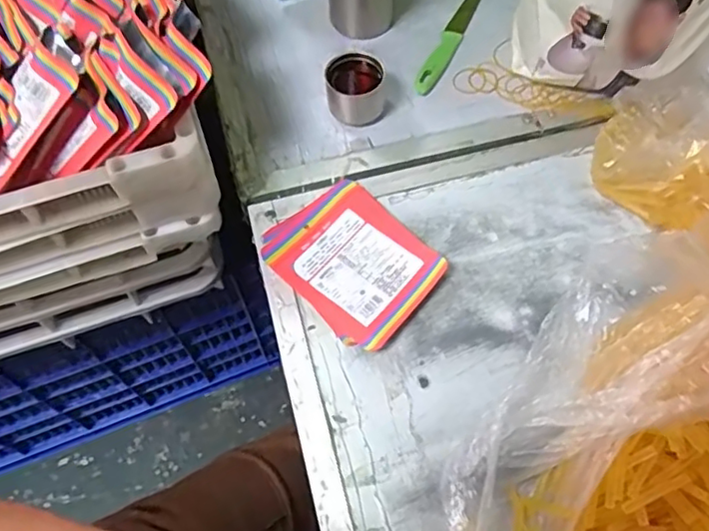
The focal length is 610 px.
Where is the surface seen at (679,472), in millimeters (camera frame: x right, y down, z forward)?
(230, 146, 431)

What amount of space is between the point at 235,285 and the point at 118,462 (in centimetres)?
46.0

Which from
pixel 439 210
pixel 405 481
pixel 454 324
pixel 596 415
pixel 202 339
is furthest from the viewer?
pixel 202 339

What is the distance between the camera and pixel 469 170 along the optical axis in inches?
24.72

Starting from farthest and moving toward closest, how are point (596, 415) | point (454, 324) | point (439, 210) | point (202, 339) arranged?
point (202, 339), point (439, 210), point (454, 324), point (596, 415)

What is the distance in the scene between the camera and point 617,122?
0.618 meters

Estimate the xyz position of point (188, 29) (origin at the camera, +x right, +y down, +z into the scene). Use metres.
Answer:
(-0.142, -0.202, 0.521)

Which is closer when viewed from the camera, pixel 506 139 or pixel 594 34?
pixel 594 34

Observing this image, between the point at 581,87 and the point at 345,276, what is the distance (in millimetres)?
333

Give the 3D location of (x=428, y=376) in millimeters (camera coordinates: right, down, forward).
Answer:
(65, 97, 531)

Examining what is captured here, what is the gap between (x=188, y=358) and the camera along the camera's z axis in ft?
3.369

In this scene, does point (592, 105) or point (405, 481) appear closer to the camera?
point (405, 481)

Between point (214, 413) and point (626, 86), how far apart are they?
0.886 meters

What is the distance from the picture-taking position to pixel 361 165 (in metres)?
0.630

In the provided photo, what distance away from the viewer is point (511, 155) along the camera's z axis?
636 millimetres

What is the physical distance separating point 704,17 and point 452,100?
24.6 cm

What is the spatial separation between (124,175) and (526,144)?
39.9 centimetres

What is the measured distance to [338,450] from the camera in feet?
1.654

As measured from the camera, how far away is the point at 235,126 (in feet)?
2.115

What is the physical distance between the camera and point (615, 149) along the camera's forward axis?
1.936ft

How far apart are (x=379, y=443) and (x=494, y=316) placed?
15.3 centimetres

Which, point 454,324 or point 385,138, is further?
point 385,138

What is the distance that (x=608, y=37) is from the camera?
1.812 ft
